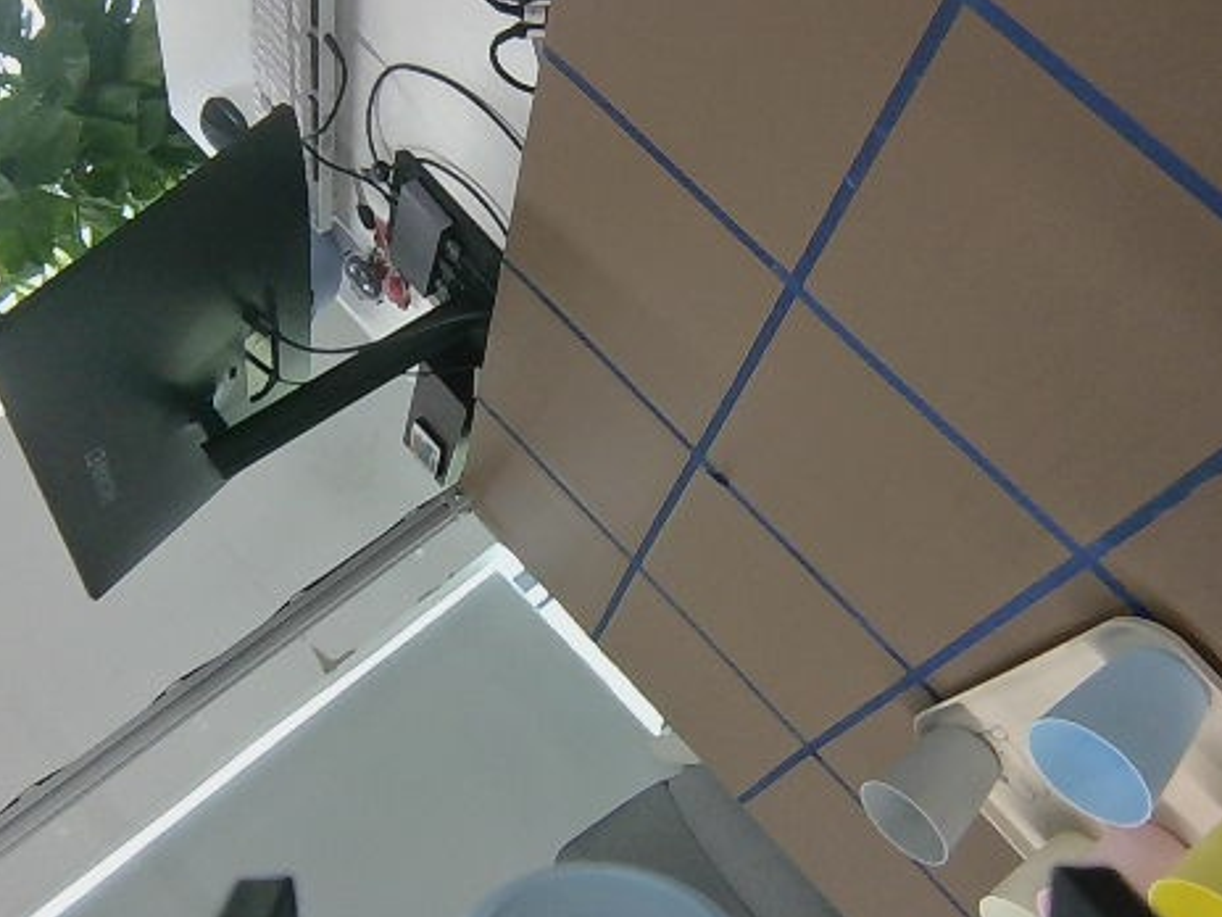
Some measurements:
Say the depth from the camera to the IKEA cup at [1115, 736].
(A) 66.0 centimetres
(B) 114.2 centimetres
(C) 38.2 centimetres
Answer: A
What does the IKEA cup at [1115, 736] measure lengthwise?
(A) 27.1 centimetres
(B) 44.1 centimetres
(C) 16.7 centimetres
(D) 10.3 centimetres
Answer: D
